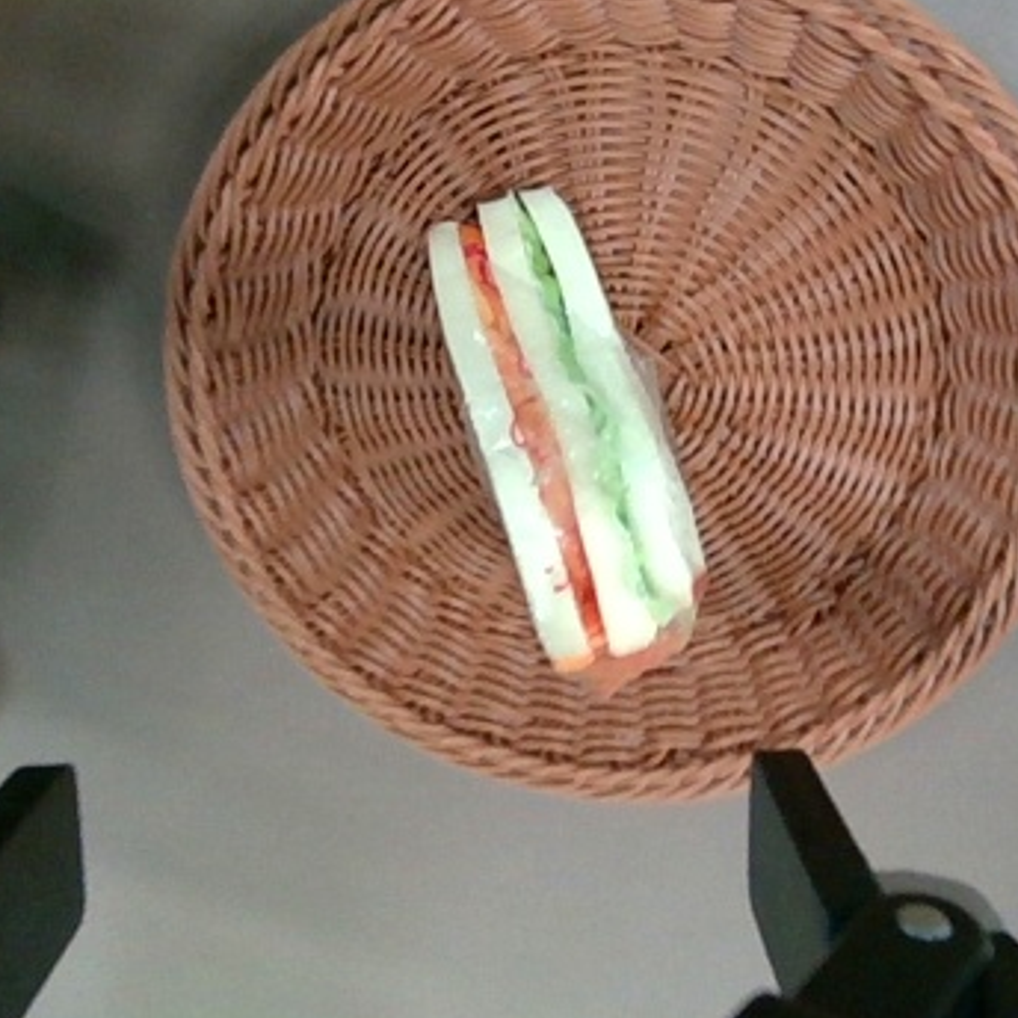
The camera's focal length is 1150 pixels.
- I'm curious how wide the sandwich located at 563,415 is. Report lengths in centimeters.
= 5
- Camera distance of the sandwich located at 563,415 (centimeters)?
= 33
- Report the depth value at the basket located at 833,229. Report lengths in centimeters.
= 38
